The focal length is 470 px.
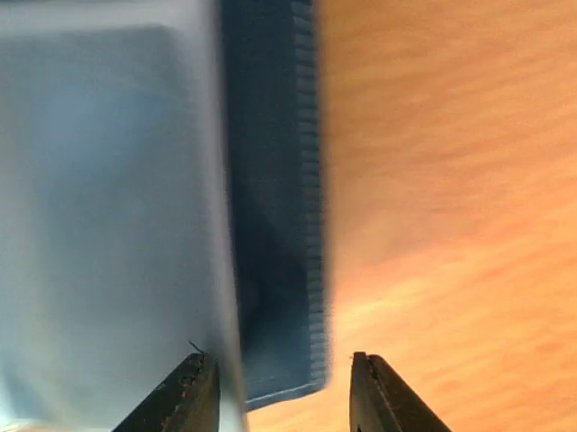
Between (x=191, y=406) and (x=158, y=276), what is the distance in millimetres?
47

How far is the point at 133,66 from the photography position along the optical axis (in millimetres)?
102

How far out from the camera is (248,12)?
0.102m

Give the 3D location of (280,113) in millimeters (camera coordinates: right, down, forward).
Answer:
(-2, -24, 109)

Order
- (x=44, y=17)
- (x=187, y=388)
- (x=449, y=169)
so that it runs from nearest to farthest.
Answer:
(x=187, y=388) → (x=44, y=17) → (x=449, y=169)

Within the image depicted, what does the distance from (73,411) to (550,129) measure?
14.4 centimetres

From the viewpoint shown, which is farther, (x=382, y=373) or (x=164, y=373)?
(x=164, y=373)

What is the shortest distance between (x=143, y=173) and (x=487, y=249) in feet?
0.297

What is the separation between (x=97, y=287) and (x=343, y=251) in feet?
0.204

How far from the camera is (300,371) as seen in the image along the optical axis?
0.421ft

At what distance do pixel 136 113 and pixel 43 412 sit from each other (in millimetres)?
83

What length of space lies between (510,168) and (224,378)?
0.303 ft

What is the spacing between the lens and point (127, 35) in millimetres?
100

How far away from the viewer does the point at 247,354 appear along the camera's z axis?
0.124m

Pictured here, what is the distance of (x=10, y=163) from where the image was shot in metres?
0.105

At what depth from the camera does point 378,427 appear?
74 millimetres

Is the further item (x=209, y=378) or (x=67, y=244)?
(x=67, y=244)

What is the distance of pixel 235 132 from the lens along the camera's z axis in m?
0.109

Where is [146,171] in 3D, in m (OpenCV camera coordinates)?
(-0.033, -0.010, 0.108)

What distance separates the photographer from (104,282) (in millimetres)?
115

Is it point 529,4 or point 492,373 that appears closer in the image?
point 529,4

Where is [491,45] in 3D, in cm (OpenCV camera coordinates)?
(4.8, -4.1, 11.2)

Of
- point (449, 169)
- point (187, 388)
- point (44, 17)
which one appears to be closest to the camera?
point (187, 388)
